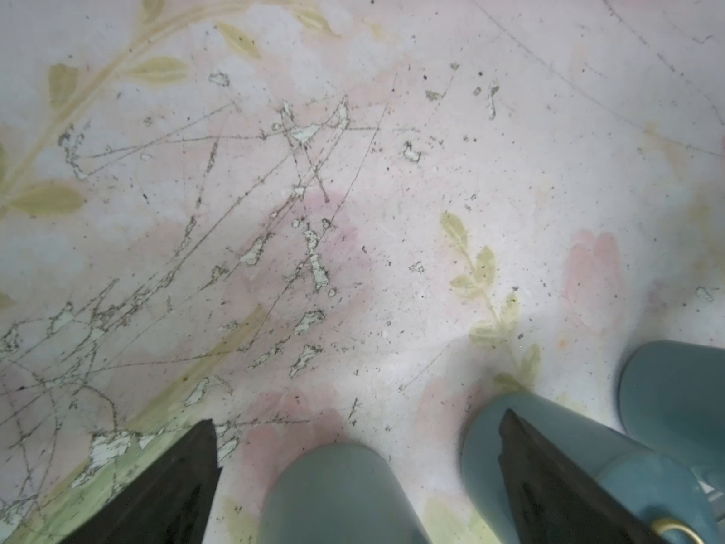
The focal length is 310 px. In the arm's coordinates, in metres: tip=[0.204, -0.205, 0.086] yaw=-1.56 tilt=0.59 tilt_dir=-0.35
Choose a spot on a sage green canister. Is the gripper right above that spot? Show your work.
Sage green canister: pixel (709, 405)
Spot straight below the gripper: (330, 373)
Error right in the image ≈ 0.194 m
Error up in the image ≈ -0.014 m
Image right, in the arm's axes = (cos(yaw), sin(yaw)) = (cos(-1.56), sin(-1.56)) = (0.011, -1.000)
Image up, in the arm's axes = (-sin(yaw), cos(yaw)) = (1.000, 0.011)
Move = error right * image right + error up * image up = 0.194 * (0.011, -1.000) + (-0.014) * (1.000, 0.011) = (-0.012, -0.194) m
New position = tip + move = (0.204, -0.205) + (-0.012, -0.194) = (0.192, -0.399) m
Distance to move = sqrt((-0.012)^2 + (-0.194)^2) = 0.194 m
Lined up (within 0.02 m)? 0.194 >= 0.02, so no
